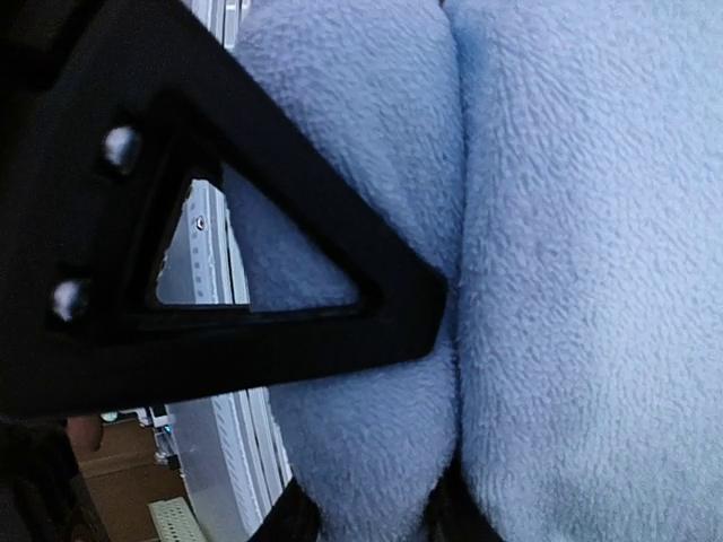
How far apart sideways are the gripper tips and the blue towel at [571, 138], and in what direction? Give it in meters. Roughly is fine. It's 0.03 metres right.
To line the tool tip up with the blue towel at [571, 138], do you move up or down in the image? The answer is up.
